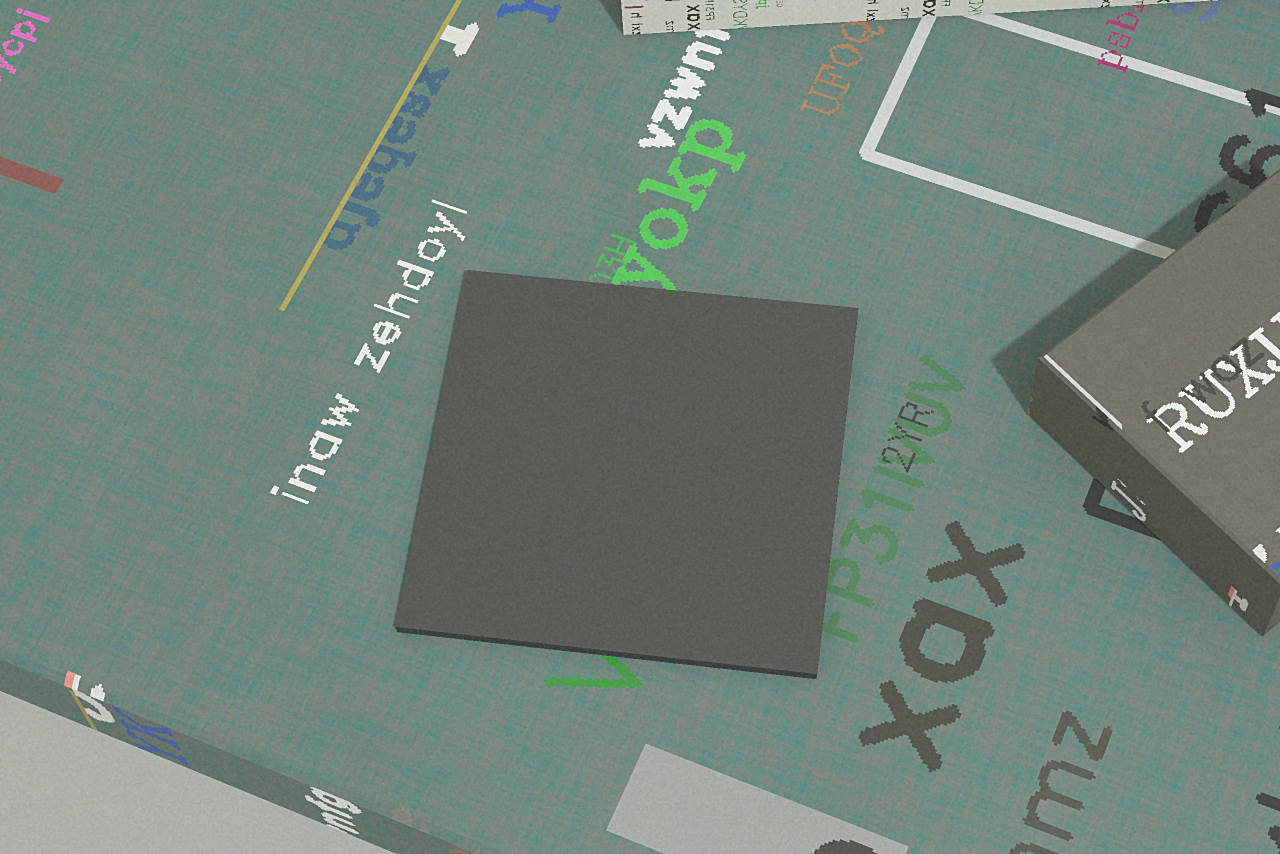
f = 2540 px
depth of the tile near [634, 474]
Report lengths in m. 0.589
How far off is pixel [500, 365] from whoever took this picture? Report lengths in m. 0.604
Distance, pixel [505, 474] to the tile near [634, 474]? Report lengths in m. 0.030
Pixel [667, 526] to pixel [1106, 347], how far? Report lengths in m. 0.107
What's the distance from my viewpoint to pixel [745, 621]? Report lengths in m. 0.570
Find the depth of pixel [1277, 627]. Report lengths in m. 0.568
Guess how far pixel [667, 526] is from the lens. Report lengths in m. 0.582
